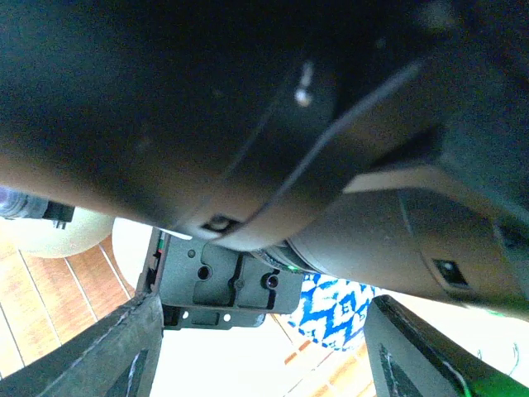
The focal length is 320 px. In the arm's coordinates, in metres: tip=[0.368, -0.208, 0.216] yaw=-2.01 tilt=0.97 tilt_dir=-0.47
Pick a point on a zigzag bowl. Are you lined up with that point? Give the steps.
Zigzag bowl: pixel (338, 310)
Spot straight below the gripper: (252, 354)
Gap right in the picture ≈ 0.051 m
Gap up in the picture ≈ 0.019 m
Picture right, in the arm's axes = (cos(yaw), sin(yaw)) = (cos(-2.01), sin(-2.01)) = (-0.425, -0.905)
Picture up, in the arm's axes = (-sin(yaw), cos(yaw)) = (0.905, -0.425)
Move = gap right × picture right + gap up × picture up = 0.051 × (-0.425, -0.905) + 0.019 × (0.905, -0.425) = (-0.004, -0.054) m
New position = tip + move = (0.368, -0.208) + (-0.004, -0.054) = (0.364, -0.262) m
Length of the move = √((-0.004)² + (-0.054)²) = 0.054 m
Lined up (within 0.02 m)? 0.054 ≥ 0.02, so no
